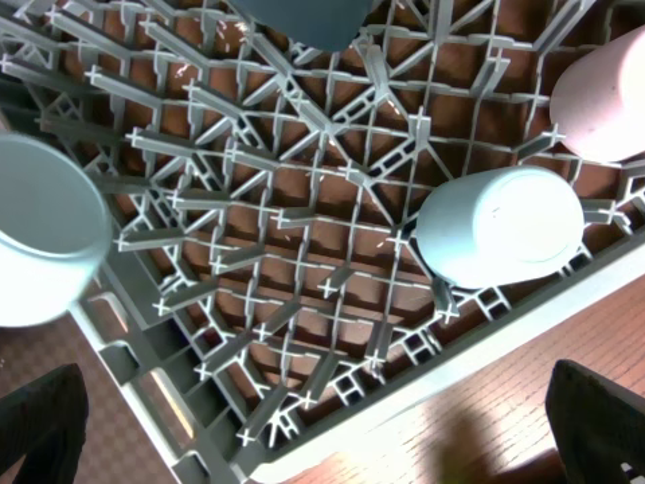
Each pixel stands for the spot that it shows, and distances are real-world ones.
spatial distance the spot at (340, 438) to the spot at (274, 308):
118 millimetres
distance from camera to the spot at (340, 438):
349 millimetres
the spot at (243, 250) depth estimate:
360 millimetres
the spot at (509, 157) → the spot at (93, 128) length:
334 millimetres
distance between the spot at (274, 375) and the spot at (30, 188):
239 millimetres
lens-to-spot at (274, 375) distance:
385 millimetres
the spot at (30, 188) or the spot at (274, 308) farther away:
The spot at (274, 308)
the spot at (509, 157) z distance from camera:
320 millimetres
